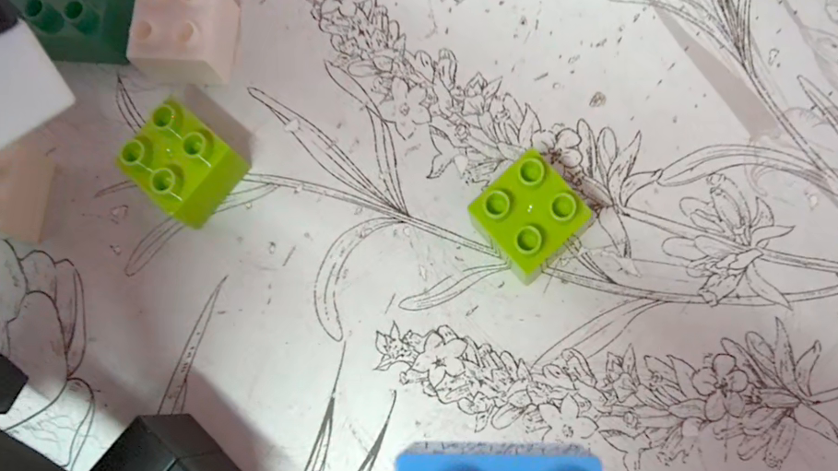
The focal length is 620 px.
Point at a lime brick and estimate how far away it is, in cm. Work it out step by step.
Location: (174, 159)
Endpoints: (151, 198), (209, 131)
Apparent size = √((209 − 151)² + (198 − 131)²) = 89 px
True size ≈ 3.1 cm
Depth = focal length × true size / apparent size = 620 × 3.1 / 89 = 21.6 cm
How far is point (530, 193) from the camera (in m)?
0.217
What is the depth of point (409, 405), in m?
0.228
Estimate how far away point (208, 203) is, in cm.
23.7
